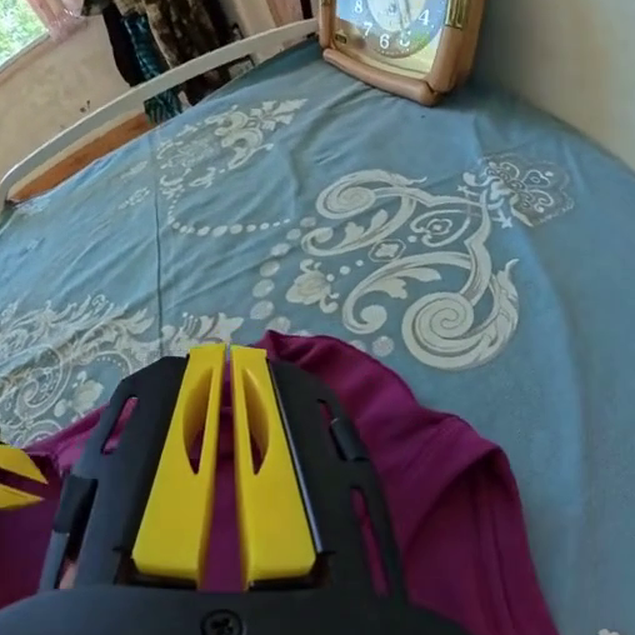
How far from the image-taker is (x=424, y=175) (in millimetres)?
362

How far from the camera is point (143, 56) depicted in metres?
1.535

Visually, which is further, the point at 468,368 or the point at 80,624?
the point at 468,368

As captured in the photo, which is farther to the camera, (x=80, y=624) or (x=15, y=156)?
(x=15, y=156)

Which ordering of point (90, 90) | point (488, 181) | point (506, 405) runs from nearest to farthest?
point (506, 405) < point (488, 181) < point (90, 90)

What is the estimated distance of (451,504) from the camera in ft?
0.575

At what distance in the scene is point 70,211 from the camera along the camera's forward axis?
0.512 meters

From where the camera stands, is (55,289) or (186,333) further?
(55,289)

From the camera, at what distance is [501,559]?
0.152 m

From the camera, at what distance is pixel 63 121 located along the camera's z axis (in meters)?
1.984

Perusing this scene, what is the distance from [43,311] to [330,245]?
365mm

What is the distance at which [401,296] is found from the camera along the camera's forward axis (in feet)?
0.911

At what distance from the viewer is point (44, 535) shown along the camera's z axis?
0.182 m

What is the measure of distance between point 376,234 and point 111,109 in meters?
0.622

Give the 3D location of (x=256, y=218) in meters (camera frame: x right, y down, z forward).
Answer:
(-0.062, -0.108, 0.372)

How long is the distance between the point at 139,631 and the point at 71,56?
300.0 cm

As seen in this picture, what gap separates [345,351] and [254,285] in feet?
0.379

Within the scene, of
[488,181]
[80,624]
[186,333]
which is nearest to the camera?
[80,624]

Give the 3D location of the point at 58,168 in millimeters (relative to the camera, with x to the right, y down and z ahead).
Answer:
(-1979, -1294, 2175)

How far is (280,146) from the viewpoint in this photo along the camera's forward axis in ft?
1.505

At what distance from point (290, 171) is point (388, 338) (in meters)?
0.259

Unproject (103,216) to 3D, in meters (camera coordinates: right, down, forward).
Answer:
(-0.319, -0.166, 0.462)

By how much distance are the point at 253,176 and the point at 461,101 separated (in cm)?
31.6
